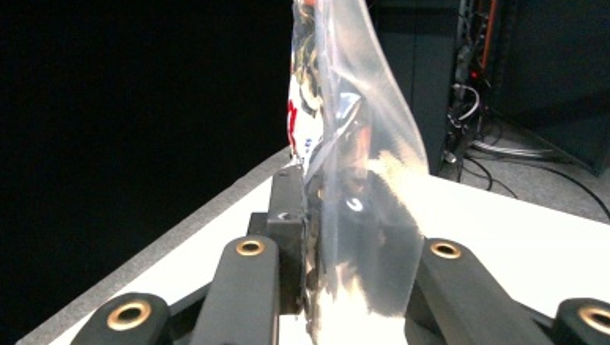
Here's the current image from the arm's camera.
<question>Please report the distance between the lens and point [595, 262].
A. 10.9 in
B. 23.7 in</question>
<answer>A.</answer>
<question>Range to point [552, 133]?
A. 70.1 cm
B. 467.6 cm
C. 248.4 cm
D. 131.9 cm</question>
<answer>D.</answer>
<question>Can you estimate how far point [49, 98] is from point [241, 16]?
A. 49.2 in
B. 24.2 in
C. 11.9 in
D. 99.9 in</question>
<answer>B.</answer>
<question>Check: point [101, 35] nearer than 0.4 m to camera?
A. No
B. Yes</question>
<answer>A.</answer>
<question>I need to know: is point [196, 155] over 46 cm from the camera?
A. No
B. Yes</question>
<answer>B.</answer>
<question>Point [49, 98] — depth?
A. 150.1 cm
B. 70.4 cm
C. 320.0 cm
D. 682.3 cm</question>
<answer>B.</answer>
